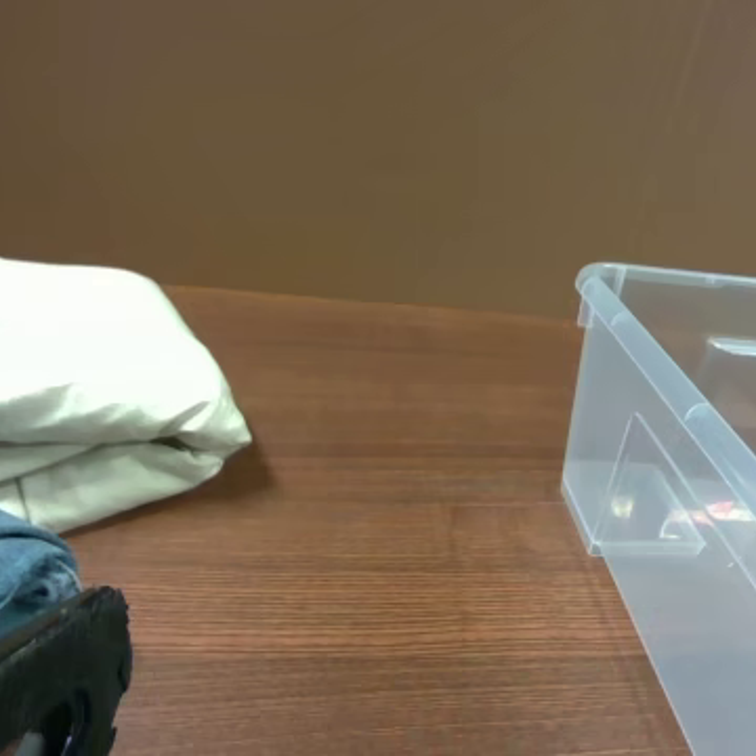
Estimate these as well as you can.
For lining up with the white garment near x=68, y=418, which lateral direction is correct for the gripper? Left
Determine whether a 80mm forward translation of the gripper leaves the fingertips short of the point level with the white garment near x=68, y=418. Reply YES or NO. YES
